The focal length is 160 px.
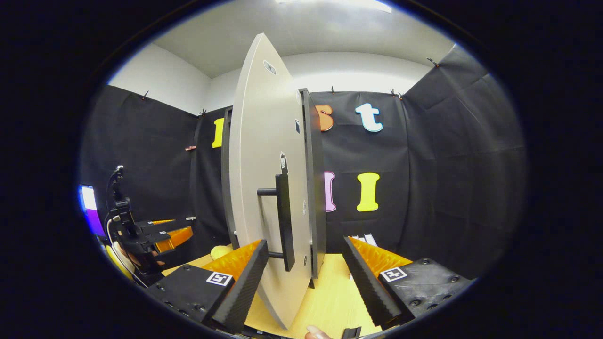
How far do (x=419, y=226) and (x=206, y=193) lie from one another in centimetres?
155.2

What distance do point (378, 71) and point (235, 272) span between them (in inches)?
67.21

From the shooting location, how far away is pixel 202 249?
90.6 centimetres

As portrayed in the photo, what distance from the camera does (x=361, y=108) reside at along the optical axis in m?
0.97

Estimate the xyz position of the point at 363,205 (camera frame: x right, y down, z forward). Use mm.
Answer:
(408, 241, 928)

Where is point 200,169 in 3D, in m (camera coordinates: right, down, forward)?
(-0.850, -0.039, 1.042)

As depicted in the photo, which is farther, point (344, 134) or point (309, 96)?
point (344, 134)

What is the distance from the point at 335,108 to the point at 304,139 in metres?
0.71

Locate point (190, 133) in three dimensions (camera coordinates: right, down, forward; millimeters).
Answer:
(-1056, -420, 1081)

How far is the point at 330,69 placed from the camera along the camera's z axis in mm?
1108

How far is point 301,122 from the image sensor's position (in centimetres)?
46.2

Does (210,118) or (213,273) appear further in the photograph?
(210,118)

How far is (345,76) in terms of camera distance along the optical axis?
1065mm

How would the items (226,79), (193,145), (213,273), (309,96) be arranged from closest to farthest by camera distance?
(213,273) → (309,96) → (193,145) → (226,79)

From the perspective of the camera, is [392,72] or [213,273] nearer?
[213,273]

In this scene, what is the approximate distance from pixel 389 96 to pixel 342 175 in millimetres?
865

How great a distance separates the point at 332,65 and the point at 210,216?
6.235 feet

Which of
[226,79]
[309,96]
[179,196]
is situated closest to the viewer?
[309,96]

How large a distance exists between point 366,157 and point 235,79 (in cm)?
168.3

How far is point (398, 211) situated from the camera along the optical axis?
866 mm

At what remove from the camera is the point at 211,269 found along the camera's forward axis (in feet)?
0.24

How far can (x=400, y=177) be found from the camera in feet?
2.89

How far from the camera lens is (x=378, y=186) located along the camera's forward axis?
0.91m
